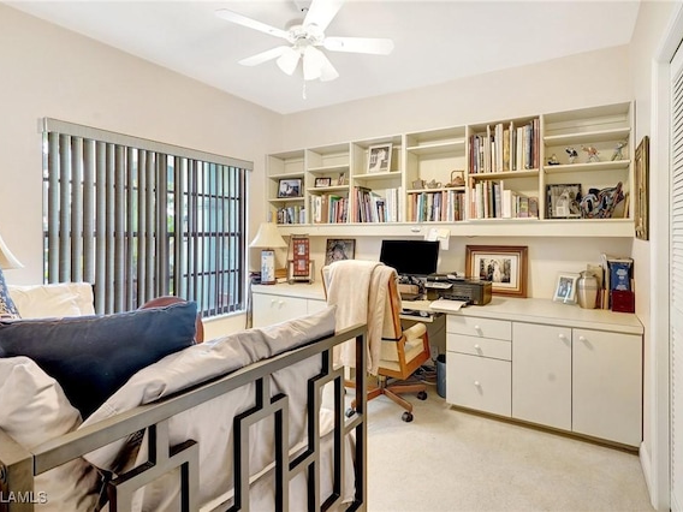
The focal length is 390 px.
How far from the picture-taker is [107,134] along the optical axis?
8.96ft

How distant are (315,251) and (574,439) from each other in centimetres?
270

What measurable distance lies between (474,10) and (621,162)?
4.34 feet

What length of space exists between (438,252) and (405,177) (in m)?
0.69

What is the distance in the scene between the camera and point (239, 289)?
3856 millimetres

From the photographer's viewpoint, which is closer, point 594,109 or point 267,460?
point 267,460

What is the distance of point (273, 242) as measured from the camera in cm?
381

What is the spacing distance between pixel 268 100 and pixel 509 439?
11.3 ft

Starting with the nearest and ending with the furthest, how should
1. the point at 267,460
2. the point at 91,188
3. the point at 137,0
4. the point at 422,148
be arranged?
the point at 267,460 → the point at 137,0 → the point at 91,188 → the point at 422,148

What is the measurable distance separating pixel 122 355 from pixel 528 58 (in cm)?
311

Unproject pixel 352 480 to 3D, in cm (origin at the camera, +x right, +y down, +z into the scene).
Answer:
(4, 83, 144)

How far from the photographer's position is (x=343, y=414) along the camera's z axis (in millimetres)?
1324

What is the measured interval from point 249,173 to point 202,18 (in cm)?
166

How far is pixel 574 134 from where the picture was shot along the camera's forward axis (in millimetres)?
2638

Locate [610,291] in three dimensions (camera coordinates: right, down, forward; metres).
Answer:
(1.74, 0.23, 2.47)

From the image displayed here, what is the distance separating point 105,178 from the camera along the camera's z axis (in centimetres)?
275

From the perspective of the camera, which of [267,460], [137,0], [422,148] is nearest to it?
[267,460]

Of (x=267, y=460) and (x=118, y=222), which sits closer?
(x=267, y=460)

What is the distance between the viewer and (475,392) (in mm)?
2583

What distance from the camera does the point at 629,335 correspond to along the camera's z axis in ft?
6.89

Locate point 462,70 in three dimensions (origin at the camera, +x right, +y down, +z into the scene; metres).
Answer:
(0.94, -1.44, 2.99)

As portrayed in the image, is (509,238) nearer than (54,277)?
No

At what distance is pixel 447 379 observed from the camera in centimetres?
269
